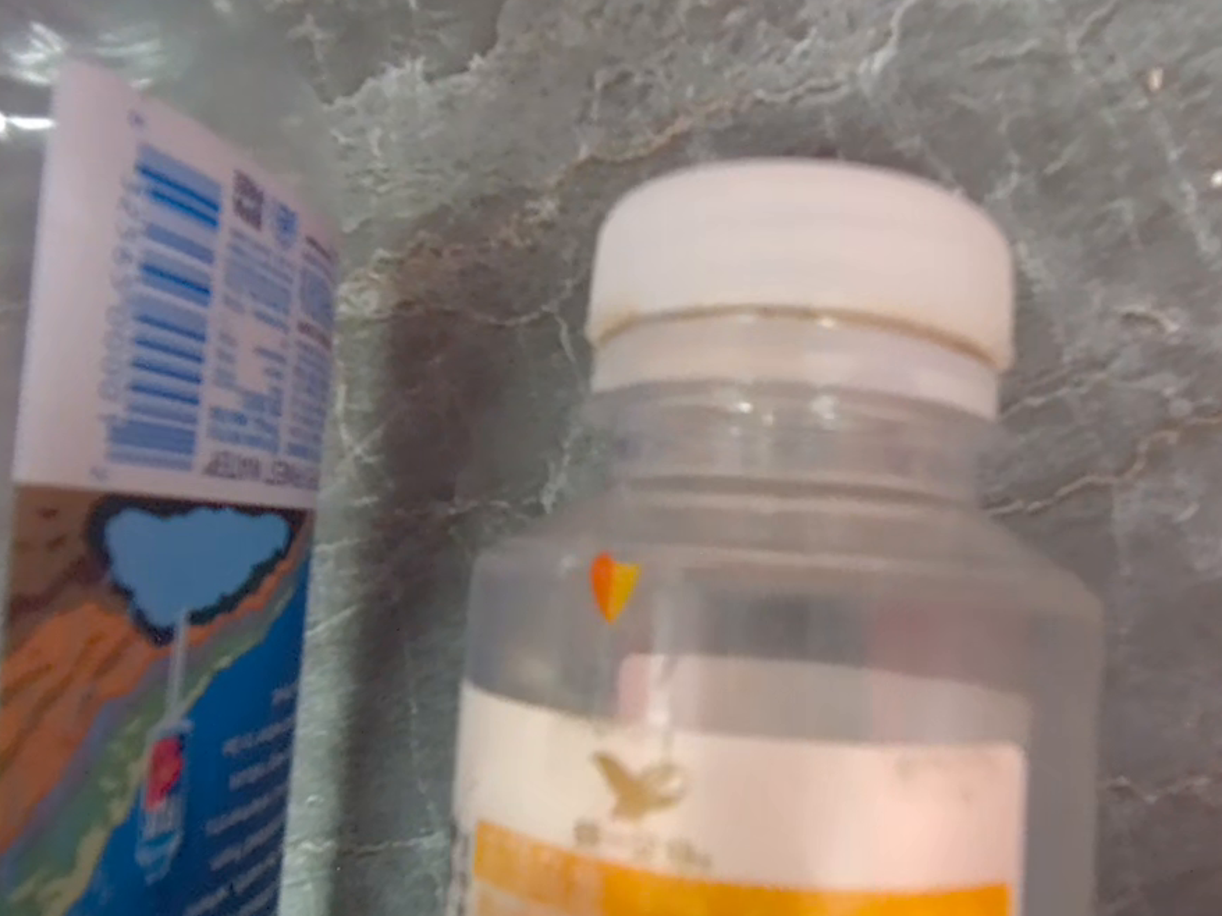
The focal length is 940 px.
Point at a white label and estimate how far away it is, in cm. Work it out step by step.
Position in the image: (180, 323)
Opposite edges: (164, 496), (202, 127)
Apparent span = √((202 − 164)² + (496 − 127)²) = 371 px
Real span ≈ 2.9 cm
Distance from the camera = focal length × real span / apparent span = 940 × 2.9 / 371 = 7.3 cm
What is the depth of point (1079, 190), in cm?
12.0
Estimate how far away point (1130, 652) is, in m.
0.12
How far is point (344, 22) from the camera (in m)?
0.12
